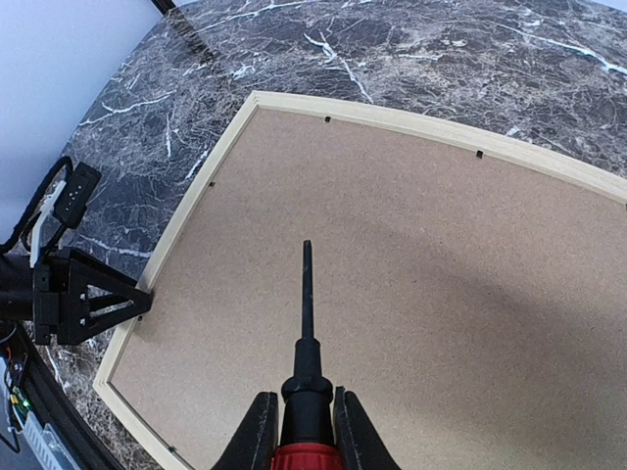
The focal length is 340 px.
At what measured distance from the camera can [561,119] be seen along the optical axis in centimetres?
22.0

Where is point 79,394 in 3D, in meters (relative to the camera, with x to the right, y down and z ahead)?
(-0.255, 0.180, 0.292)

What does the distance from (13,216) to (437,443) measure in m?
0.76

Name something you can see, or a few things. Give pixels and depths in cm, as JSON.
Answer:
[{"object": "screwdriver", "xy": [308, 377], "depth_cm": 9.3}]

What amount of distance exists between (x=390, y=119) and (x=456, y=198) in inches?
3.41

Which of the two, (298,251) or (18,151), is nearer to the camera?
(298,251)

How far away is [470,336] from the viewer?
182 mm

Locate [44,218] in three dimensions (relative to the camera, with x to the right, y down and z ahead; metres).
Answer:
(-0.210, -0.013, 0.215)

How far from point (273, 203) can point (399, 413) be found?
0.18m

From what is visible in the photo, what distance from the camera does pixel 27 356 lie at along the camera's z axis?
0.34 m

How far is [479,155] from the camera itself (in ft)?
0.73

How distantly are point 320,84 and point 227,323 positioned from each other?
25.2cm

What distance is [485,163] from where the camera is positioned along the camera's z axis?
220 mm

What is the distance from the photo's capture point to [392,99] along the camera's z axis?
28.9cm

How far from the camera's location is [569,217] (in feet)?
0.61

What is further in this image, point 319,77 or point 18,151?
point 18,151

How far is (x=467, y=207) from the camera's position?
212 mm

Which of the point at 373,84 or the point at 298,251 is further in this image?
the point at 373,84
